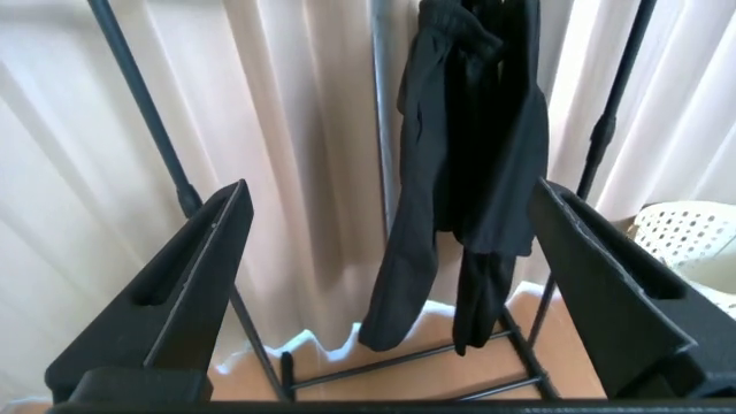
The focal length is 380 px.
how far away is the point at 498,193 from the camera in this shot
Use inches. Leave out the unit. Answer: 19.5
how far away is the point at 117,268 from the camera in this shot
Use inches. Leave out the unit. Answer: 38.7
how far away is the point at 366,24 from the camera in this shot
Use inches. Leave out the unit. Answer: 27.1
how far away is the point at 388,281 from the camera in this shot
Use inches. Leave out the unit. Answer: 22.8
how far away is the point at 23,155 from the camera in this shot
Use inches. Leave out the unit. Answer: 29.7
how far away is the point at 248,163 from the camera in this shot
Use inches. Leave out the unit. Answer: 32.9
